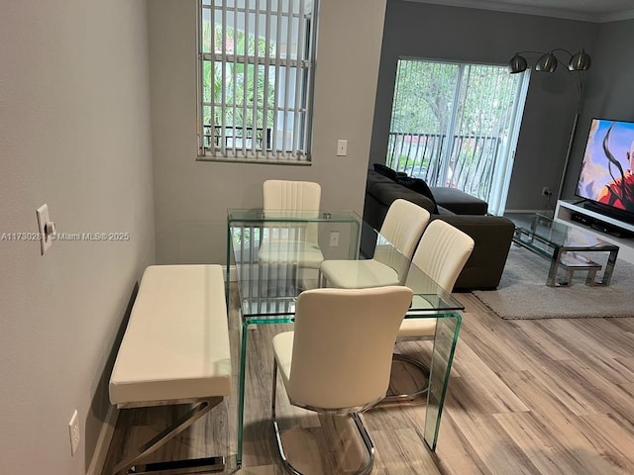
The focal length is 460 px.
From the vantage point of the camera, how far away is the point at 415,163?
19.8 feet

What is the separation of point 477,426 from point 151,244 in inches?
89.0

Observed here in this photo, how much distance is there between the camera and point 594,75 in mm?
5934

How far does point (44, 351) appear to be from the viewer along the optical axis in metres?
1.17

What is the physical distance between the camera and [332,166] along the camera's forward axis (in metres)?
3.42

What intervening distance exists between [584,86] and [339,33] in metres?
4.48

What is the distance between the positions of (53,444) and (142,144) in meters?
1.86

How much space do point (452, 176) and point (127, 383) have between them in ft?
17.8

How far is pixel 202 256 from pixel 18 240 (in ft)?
8.18

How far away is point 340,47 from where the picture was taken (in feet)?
10.3

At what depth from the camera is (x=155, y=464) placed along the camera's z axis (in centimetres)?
183

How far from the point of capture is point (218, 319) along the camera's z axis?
208 centimetres

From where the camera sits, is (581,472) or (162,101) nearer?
(581,472)

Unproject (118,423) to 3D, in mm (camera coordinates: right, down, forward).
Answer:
(-884, 826, 2059)

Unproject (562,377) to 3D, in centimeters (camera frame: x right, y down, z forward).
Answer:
(141, 81, 267)

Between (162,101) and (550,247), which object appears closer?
(162,101)

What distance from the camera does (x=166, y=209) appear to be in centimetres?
329

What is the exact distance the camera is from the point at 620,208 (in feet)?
16.5

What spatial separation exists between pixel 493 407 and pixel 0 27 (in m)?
2.46

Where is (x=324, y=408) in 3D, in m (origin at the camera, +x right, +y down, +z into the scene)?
(0.03, 0.62, 1.68)

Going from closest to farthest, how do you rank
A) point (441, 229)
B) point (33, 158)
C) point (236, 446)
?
1. point (33, 158)
2. point (236, 446)
3. point (441, 229)

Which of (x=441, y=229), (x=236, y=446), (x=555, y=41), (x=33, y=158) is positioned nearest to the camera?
(x=33, y=158)

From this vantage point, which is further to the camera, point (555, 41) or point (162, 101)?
point (555, 41)
